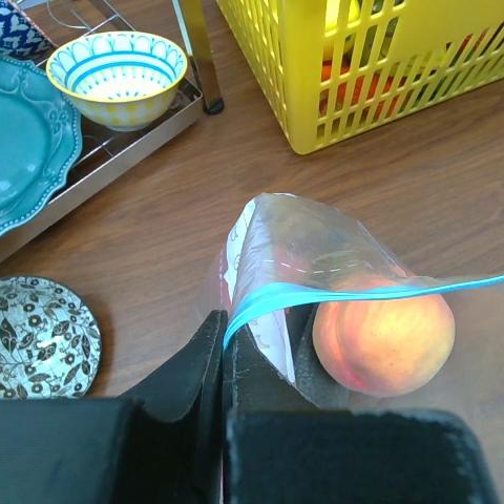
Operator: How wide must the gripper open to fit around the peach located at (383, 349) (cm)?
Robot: roughly 5.5 cm
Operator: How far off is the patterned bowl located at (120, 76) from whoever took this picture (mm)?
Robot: 406 mm from the camera.
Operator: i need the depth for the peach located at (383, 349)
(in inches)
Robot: It's about 8.7 in away.
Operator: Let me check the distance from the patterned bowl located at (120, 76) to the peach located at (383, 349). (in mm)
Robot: Approximately 358 mm.
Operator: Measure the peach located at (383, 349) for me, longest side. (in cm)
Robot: 7.9 cm end to end.
